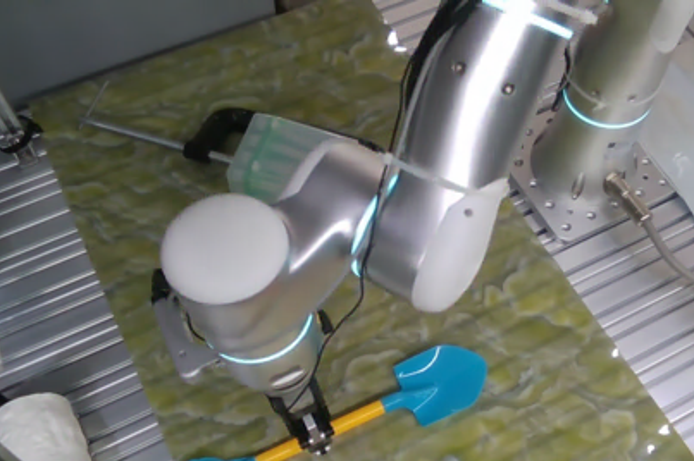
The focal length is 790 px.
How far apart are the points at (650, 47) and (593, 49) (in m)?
0.075
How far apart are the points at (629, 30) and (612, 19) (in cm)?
2.6
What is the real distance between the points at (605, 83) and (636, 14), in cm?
11.4
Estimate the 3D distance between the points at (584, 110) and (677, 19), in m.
0.192
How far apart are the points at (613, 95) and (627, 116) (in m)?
0.048
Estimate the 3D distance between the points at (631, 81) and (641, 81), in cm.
1.4
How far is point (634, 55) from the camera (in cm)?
97.0
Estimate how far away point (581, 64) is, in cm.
103.1
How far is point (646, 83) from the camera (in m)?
1.016
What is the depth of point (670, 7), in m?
0.884
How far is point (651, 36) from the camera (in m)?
0.937
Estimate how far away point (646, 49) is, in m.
0.958
